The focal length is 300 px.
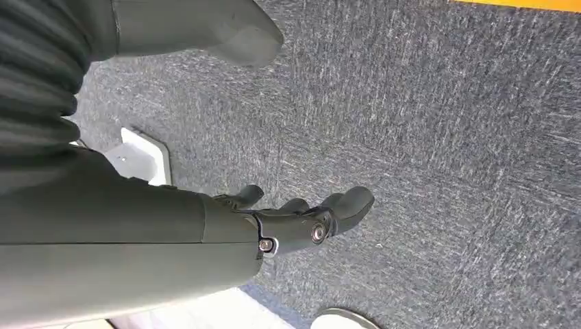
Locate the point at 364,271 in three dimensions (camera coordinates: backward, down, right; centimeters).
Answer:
(-85.5, 30.4, 21.2)

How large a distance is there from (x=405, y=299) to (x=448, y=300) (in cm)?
11.4

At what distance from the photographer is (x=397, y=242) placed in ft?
2.471

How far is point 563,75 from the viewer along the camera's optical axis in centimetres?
45.9

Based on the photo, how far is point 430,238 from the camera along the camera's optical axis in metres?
0.696

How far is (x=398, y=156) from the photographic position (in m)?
0.661

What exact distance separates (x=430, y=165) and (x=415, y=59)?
22.0 centimetres

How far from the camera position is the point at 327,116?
720 mm

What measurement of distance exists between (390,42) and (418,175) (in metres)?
0.287

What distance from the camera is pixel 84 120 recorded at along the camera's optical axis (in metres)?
1.503

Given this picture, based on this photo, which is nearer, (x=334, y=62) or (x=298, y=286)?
(x=334, y=62)

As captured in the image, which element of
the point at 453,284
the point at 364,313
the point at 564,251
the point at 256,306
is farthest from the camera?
the point at 256,306

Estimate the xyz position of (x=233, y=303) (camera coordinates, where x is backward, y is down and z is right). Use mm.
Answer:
(-1381, 640, -266)

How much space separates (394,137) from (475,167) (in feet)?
0.550

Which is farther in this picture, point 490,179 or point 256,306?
point 256,306

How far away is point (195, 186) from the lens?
3.830 ft

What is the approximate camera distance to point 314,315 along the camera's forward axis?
1.072 m

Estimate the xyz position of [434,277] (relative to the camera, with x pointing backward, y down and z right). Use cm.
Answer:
(-73.4, 27.6, 35.7)

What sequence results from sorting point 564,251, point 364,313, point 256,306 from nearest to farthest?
point 564,251, point 364,313, point 256,306

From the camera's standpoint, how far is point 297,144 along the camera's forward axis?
80.6cm

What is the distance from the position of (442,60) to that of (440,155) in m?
0.188

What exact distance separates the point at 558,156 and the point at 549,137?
0.038 m

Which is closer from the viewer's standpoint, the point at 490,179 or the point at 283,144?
the point at 490,179
